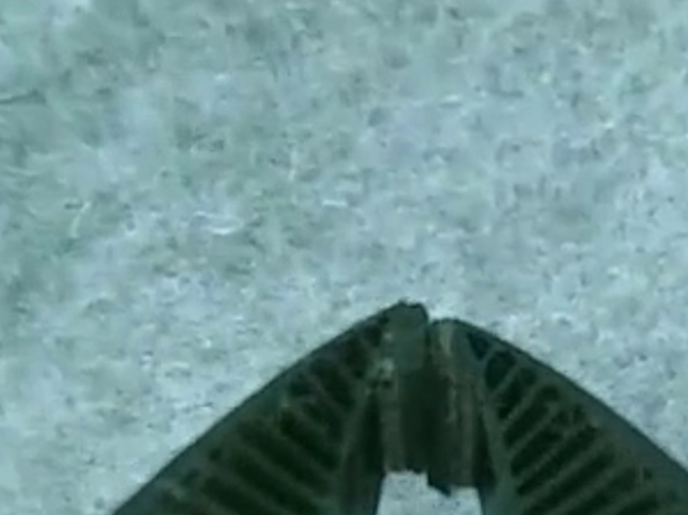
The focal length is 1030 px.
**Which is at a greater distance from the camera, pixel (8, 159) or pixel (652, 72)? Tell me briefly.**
Pixel (8, 159), I'd say.

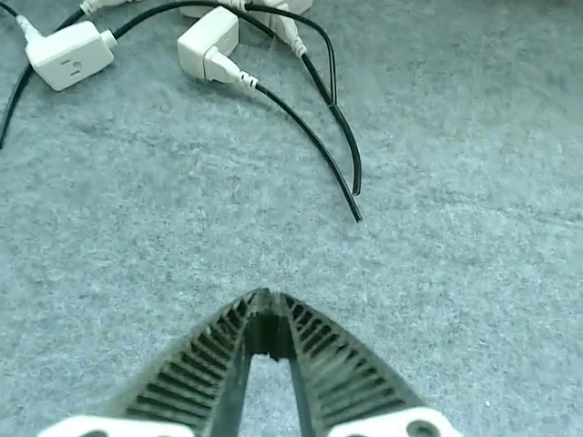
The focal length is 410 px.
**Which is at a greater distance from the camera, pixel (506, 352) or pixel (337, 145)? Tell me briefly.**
Pixel (337, 145), I'd say.

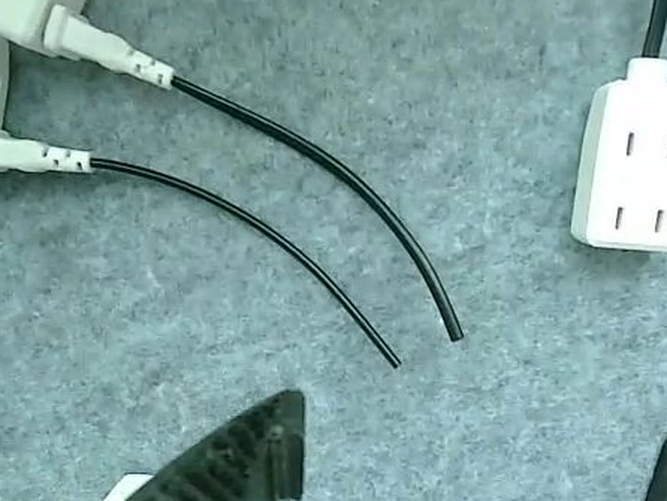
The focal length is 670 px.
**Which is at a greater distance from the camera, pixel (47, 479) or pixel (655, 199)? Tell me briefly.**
Pixel (47, 479), I'd say.

